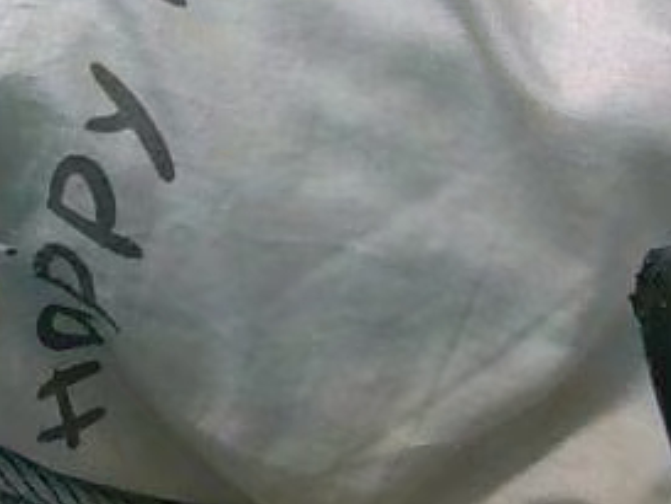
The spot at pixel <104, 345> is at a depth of 189 millimeters.
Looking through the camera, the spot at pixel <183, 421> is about 194 millimeters away.
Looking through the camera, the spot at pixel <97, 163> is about 173 millimeters away.
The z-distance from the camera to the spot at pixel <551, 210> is 183 millimeters.
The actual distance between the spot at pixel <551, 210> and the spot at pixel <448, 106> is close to 26 millimeters.
